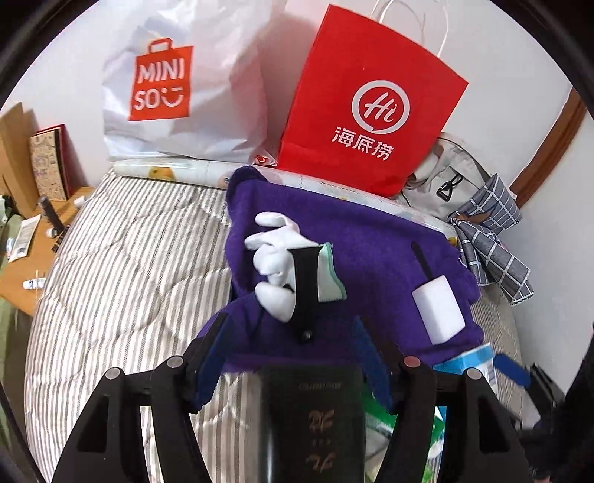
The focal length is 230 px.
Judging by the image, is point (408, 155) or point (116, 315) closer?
point (116, 315)

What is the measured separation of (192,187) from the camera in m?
0.283

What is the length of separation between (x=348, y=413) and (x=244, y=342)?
98 millimetres

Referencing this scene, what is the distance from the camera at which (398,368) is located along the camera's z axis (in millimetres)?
71

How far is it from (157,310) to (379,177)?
36.9 cm

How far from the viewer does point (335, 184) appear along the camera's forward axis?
30.8 cm

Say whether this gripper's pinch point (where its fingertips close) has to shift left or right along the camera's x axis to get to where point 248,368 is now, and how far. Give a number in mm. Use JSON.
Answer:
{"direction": "left", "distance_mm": 34}

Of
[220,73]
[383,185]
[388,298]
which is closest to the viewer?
[220,73]

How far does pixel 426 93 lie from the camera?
0.215m

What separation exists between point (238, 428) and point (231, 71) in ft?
1.121

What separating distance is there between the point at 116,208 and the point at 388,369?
0.328 metres

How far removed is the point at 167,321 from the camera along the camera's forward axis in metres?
0.188

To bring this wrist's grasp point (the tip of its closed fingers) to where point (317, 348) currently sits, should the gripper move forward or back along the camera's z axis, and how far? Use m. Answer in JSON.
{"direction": "forward", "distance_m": 0.080}

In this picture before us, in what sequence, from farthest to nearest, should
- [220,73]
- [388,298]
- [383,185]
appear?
[383,185] → [388,298] → [220,73]

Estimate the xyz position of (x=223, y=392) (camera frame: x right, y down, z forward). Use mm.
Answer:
(-62, 118, 170)

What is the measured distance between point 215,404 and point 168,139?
292 mm

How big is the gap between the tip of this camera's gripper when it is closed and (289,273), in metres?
0.077

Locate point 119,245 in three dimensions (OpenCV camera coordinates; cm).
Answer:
(-20.2, -1.4, 20.8)

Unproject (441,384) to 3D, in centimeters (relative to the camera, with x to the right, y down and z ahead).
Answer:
(5.6, 4.7, 6.3)

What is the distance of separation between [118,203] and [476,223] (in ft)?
2.085

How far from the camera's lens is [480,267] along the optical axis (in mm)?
324

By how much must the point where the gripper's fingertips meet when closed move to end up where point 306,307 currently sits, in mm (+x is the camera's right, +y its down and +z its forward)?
(12, 10, 71)

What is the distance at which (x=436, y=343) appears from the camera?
23.8 centimetres

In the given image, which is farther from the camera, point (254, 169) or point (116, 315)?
point (254, 169)

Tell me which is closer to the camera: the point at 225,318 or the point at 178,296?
the point at 225,318

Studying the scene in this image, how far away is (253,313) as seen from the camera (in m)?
0.195

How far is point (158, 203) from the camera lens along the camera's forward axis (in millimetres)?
253
